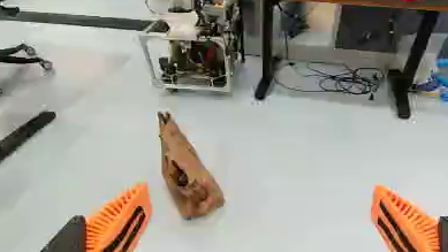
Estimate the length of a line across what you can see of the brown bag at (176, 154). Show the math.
Actual size ≈ 42.4 cm
Opposite edges: (158, 116), (206, 213)
Apparent size = √((206 - 158)² + (213 - 116)²) = 108 px
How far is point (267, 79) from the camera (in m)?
1.829
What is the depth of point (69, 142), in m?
1.444
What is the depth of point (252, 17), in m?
2.053
